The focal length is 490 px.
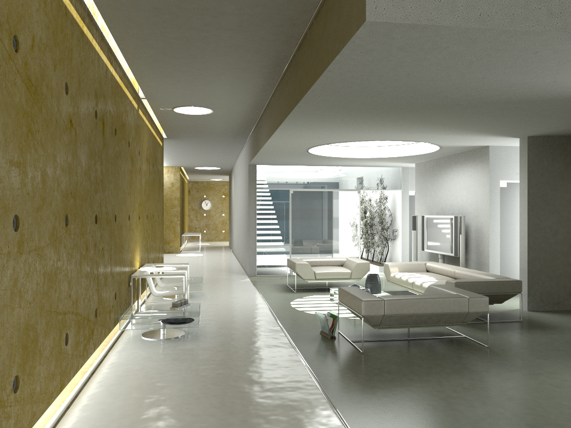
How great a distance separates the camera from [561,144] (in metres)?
7.72

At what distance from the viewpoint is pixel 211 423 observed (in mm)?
3545

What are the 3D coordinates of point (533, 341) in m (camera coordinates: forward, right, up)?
(5.80, 2.91, -1.50)

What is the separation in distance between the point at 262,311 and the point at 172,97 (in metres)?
3.58

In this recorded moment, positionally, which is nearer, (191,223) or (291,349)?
(291,349)

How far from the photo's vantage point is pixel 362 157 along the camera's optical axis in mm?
10488

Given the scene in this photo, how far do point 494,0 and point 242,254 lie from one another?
37.9ft

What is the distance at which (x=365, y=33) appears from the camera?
129 inches

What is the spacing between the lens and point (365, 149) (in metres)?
10.5

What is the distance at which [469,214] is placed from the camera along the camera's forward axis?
9.31 meters

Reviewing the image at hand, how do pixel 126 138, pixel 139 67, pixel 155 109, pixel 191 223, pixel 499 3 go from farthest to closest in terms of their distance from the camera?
pixel 191 223 → pixel 155 109 → pixel 126 138 → pixel 139 67 → pixel 499 3

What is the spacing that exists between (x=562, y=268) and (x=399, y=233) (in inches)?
205

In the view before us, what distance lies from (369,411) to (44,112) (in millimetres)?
3149

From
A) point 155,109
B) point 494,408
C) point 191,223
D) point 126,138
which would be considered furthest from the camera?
point 191,223

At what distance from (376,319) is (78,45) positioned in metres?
3.92

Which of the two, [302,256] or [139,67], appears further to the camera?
[302,256]

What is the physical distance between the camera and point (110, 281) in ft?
17.8

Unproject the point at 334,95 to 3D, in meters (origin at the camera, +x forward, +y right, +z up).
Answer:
(4.98, 0.50, 1.20)

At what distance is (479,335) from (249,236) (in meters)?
6.81

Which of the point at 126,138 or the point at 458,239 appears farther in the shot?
the point at 458,239

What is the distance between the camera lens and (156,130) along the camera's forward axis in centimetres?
1024

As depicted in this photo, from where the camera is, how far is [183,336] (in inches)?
238

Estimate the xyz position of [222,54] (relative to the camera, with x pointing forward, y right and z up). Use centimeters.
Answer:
(559, -71, 180)
